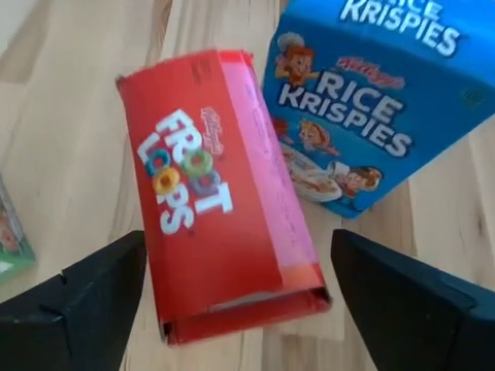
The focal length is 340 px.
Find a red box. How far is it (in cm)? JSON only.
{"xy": [238, 281], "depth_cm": 6.9}
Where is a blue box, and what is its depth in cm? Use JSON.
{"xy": [392, 71], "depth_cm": 10.7}
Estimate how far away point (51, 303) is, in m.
0.061
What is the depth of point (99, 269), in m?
0.077
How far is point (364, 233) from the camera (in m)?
0.202
